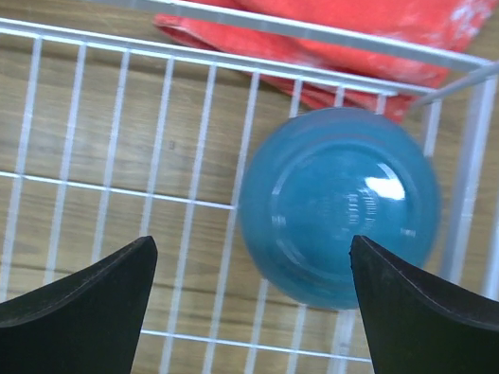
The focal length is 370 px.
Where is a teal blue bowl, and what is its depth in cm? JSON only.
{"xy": [338, 174], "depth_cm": 17.9}
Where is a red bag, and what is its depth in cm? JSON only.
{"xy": [436, 7], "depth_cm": 23.0}
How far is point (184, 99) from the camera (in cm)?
26.7
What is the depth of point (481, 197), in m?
0.28
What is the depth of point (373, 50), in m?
0.17
